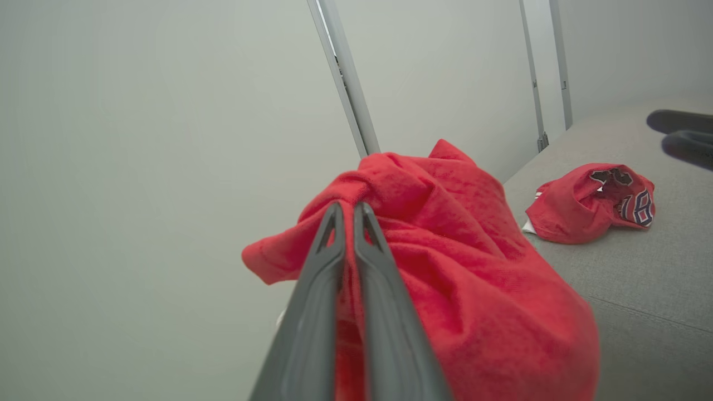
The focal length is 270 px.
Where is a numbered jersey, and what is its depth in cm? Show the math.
Pixel: (590, 203)
Edges: (580, 166), (596, 238)
Apparent span = √((596 − 580)² + (238 − 166)²) = 74 px
Physical span ≈ 11.3 cm
Distance from the camera = focal length × physical span / apparent span = 270 × 11.3 / 74 = 41.2 cm
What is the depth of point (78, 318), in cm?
43.6
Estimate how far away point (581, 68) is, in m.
1.111
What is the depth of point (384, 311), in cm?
6.1
